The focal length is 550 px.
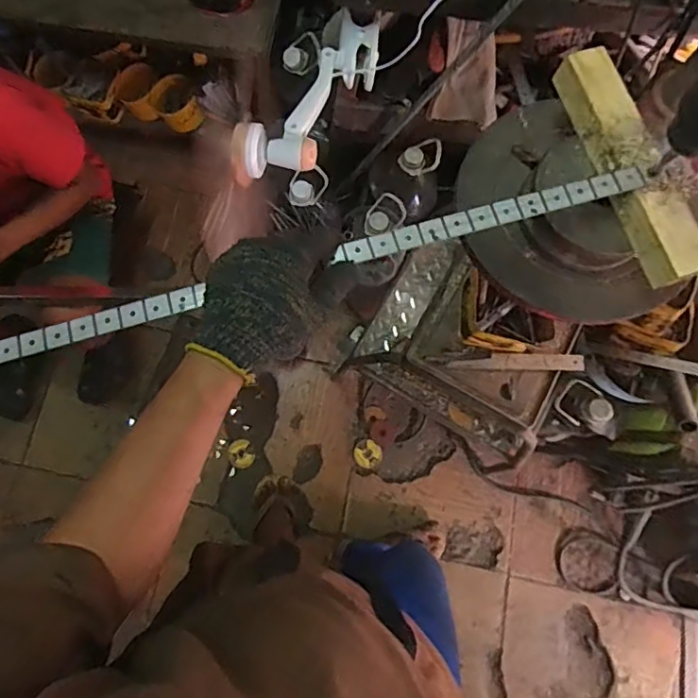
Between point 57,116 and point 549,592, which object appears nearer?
point 57,116

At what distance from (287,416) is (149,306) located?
36.86 inches

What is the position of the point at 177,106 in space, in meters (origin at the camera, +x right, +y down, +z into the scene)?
(-0.438, -0.617, 1.305)

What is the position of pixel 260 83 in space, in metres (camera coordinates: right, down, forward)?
(-0.196, -0.579, 1.133)

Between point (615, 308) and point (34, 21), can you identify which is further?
point (34, 21)

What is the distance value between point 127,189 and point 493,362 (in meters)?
0.86

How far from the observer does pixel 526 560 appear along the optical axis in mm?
1362

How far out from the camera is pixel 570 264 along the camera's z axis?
0.59 metres

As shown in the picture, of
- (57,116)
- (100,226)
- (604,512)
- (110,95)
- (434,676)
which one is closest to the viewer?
(434,676)

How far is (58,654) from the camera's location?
0.32m

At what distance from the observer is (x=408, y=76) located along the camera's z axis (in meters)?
1.01

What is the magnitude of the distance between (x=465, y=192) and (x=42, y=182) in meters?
0.83

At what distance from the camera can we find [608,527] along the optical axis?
1399 millimetres

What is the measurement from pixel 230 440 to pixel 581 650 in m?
0.91

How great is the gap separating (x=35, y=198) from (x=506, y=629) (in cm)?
136.4

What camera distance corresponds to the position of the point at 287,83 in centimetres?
115.1

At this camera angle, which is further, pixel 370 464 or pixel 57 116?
pixel 370 464

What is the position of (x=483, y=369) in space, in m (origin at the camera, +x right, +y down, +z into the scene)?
(0.215, 0.030, 0.938)

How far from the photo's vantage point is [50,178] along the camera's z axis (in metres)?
0.99

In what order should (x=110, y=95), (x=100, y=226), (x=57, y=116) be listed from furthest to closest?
(x=110, y=95)
(x=100, y=226)
(x=57, y=116)

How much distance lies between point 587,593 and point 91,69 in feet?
5.55

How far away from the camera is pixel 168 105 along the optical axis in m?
1.29

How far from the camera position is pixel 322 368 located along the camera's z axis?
4.619ft
